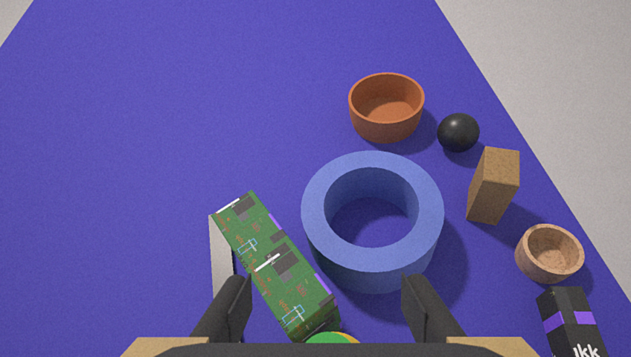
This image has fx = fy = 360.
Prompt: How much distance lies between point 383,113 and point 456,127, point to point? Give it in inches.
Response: Approx. 3.7 in

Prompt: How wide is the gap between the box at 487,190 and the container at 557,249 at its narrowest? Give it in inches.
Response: Approx. 0.8 in

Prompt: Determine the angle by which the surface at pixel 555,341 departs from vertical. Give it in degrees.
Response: Approx. 0°

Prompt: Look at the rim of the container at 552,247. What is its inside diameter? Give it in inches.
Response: Approx. 1.4 in

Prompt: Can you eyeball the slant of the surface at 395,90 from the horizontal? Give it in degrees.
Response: Approx. 84°

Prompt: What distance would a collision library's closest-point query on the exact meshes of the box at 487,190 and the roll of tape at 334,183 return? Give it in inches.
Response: Approx. 1.2 in

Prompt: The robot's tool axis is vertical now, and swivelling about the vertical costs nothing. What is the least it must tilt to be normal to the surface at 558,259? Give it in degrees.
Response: Approx. 0°

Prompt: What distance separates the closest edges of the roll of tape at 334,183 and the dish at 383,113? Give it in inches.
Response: Approx. 1.9 in

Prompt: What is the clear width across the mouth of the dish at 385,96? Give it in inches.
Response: Approx. 2.9 in

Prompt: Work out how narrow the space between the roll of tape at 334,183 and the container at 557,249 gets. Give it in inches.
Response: Approx. 2.5 in

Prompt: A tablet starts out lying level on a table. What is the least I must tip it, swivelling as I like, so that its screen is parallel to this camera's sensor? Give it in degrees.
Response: Approx. 37°

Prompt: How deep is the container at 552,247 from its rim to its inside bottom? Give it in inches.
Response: Approx. 0.8 in

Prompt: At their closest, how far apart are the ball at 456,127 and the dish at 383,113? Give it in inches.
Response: Approx. 0.9 in

